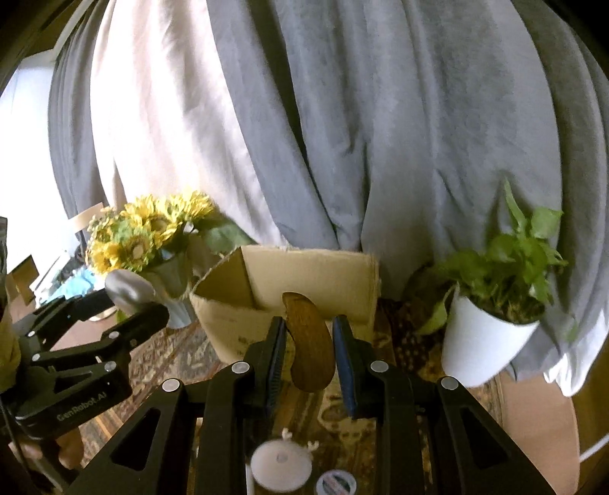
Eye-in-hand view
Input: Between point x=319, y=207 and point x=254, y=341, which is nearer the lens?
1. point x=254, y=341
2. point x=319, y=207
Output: 1
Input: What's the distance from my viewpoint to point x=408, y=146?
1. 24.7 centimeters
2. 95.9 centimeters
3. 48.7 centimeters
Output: 1
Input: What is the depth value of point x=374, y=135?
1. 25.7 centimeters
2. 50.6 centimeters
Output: 1
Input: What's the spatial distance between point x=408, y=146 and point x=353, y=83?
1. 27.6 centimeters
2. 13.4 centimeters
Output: 2
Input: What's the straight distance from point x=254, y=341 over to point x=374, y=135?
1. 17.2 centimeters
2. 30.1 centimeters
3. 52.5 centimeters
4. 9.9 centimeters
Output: 2
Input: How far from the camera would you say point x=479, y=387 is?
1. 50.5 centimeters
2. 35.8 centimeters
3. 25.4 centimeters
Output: 3
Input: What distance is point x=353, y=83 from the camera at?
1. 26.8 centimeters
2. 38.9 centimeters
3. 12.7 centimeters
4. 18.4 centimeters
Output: 1
